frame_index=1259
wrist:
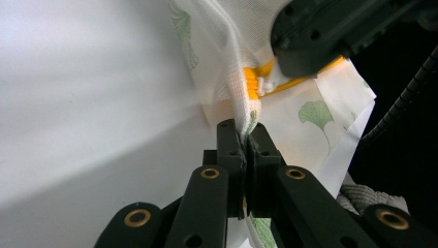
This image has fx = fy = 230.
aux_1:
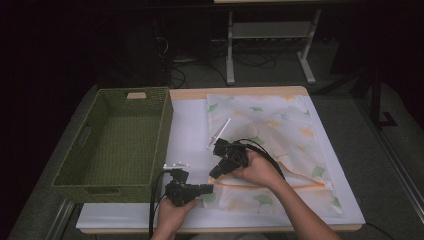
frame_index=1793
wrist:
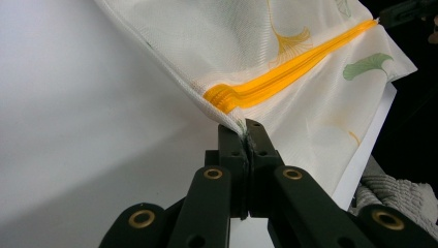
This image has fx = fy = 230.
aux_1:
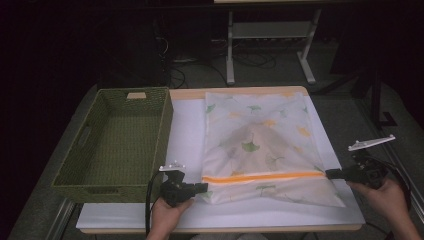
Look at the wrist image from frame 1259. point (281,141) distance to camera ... 178mm.
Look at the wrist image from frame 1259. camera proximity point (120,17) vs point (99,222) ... Point (99,222).
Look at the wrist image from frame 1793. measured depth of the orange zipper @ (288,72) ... 206mm.
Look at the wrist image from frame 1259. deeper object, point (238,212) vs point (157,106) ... Point (157,106).
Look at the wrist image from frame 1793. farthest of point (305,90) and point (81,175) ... Point (305,90).
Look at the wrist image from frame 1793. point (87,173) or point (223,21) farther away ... Point (223,21).
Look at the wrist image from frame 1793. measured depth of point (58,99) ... 110mm.
